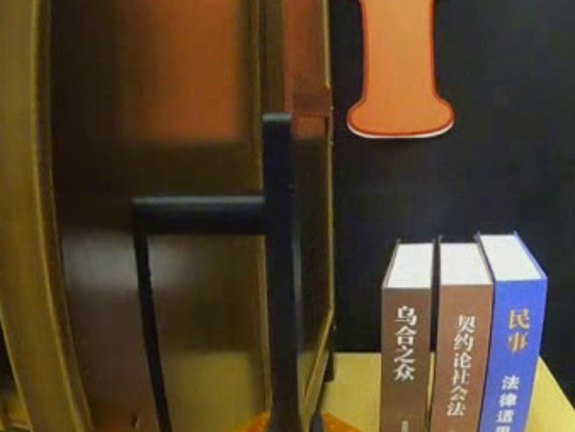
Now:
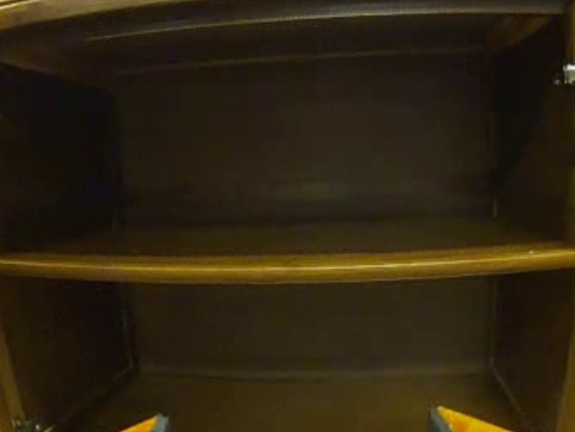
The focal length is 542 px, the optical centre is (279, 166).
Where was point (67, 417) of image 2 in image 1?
out of view
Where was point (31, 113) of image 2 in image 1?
out of view
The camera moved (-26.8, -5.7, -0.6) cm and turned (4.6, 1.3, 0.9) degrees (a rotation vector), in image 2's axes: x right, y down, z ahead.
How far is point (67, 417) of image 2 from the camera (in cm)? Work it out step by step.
In image 1: out of view, so can't triangulate
Depth by eye ≈ 59.1 cm
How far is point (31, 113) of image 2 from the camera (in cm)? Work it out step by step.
In image 1: out of view, so can't triangulate
Depth by eye ≈ 58.7 cm
